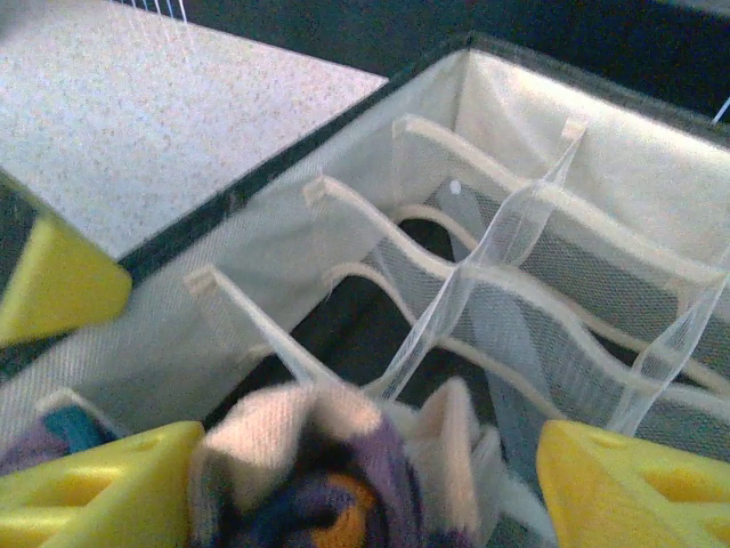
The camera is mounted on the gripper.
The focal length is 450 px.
[request] Say the depth of point (389, 140).
[reply] Approx. 0.225 m.
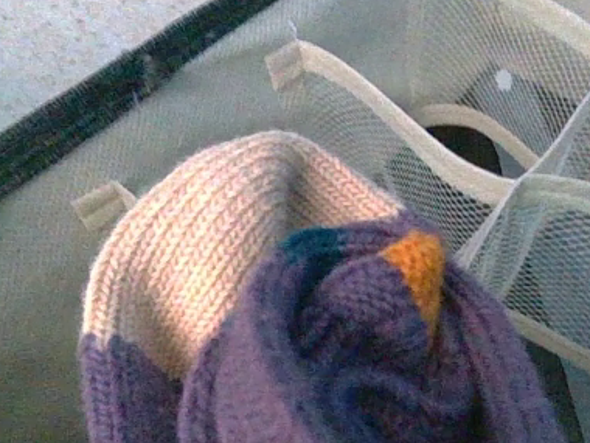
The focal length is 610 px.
[request] Say the depth of the rolled socks at pixel (334, 437).
[reply] Approx. 0.054 m.
